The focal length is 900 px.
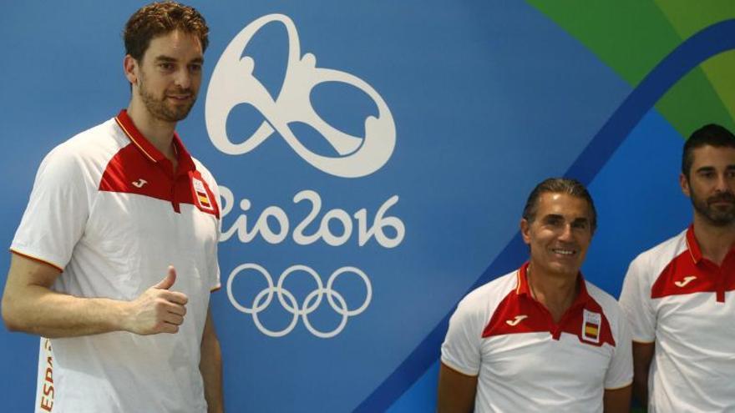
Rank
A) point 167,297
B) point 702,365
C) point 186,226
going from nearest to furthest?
point 167,297 < point 186,226 < point 702,365

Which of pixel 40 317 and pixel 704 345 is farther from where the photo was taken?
pixel 704 345

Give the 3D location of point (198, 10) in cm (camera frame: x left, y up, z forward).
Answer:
(65, 75, 346)

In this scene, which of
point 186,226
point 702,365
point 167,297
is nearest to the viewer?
point 167,297

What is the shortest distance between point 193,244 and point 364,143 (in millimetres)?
1023

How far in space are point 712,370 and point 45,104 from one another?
8.66 feet

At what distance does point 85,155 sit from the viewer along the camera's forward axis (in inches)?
98.9

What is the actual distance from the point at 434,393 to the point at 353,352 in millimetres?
353

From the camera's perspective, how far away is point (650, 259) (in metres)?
3.40

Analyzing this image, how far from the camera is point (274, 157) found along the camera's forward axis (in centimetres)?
349

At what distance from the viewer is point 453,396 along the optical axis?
3.30m

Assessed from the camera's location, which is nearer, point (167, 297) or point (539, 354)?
point (167, 297)

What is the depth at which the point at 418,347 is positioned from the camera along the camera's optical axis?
3506mm

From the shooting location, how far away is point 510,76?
3.52 m

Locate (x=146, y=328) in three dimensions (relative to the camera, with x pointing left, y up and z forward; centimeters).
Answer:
(56, -31, 228)

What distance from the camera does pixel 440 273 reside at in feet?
11.5

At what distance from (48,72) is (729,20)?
2.67 m

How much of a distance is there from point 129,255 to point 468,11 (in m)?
1.70

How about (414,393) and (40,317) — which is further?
(414,393)

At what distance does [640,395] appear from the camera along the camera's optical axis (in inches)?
136

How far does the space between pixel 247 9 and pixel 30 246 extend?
4.70ft

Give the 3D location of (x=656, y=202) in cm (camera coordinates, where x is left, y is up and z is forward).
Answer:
(-114, 2, 357)

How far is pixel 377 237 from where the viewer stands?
350cm
